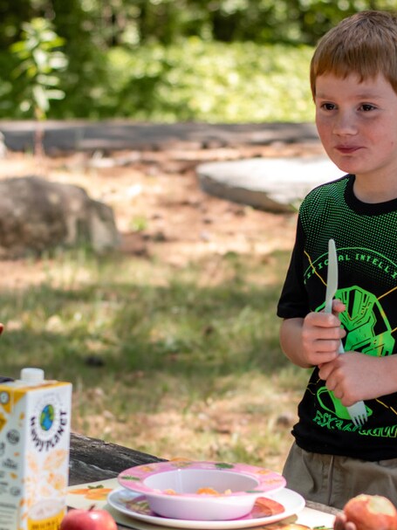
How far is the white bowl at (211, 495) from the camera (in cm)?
225.8
